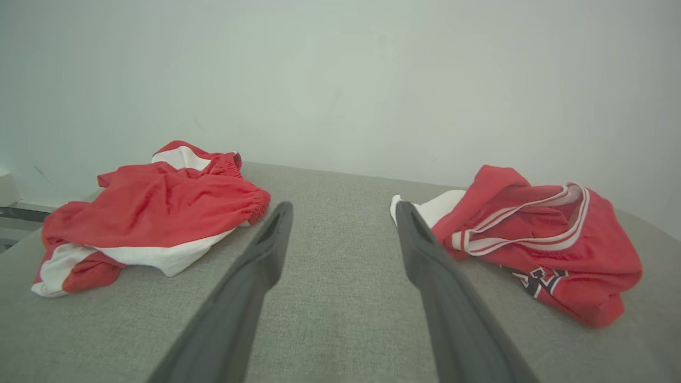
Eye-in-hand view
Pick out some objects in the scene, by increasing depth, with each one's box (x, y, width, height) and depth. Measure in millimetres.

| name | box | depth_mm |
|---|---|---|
| red and white garment | [417, 165, 225, 162] | 258 |
| red and white garment | [31, 141, 239, 156] | 276 |

